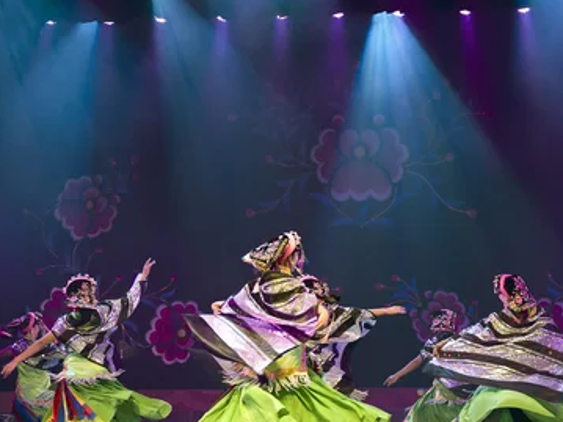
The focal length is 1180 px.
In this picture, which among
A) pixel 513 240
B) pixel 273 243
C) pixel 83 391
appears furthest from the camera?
pixel 513 240

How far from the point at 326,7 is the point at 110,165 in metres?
2.56

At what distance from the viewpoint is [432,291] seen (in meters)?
10.5

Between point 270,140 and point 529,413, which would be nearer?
point 529,413

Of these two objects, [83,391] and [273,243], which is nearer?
[273,243]

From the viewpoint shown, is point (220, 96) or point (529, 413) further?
point (220, 96)

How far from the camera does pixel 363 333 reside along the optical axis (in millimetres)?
8192

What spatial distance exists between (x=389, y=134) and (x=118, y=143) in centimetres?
256

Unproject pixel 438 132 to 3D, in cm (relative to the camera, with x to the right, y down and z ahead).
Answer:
(144, -72, 1072)

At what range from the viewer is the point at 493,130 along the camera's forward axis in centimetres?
1064

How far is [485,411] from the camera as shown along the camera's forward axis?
7889 mm

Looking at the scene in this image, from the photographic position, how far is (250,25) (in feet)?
35.9

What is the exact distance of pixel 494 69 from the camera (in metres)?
10.7

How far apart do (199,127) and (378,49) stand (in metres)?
1.81

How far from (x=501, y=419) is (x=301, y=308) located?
2080 mm

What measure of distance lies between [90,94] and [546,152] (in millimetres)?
4308

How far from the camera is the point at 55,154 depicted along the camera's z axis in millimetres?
11323

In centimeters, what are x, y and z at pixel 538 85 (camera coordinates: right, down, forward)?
(234, -114, 1061)

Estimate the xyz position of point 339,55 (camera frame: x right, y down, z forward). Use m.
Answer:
(0.54, -1.44, 10.88)

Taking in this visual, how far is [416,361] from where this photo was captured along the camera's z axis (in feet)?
32.1

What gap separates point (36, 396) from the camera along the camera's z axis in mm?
9360

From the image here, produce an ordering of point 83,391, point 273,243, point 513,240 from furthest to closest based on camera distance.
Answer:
point 513,240 → point 83,391 → point 273,243

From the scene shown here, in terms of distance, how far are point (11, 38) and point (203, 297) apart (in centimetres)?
308
